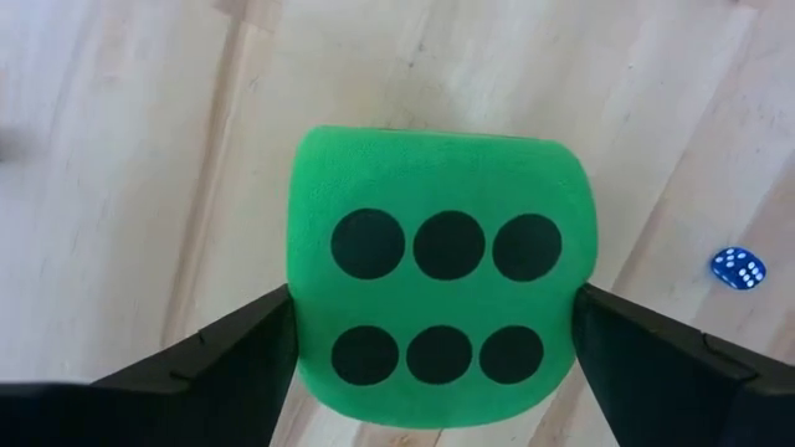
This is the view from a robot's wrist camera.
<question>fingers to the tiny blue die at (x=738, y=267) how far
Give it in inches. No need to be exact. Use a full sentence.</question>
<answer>The fingertips are 6 in from the tiny blue die at (x=738, y=267).</answer>
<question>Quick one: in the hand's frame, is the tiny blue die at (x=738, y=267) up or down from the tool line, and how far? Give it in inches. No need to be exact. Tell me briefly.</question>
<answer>You'd move 1 in down.</answer>
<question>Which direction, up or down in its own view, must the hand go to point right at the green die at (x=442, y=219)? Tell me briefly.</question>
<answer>Needs to go up.</answer>
